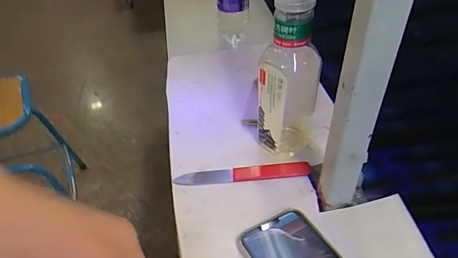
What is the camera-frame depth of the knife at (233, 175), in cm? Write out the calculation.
Edge pixels: (173, 181), (310, 167)
Physical size parallel to the image plane ≈ 17.5 cm
Size in the image = √((310 − 173)² + (181 − 167)²) = 138 px
Focal length ≈ 380 px
Distance from the camera = focal length × physical size ÷ size in the image = 380 × 17.5 ÷ 138 = 48.2 cm
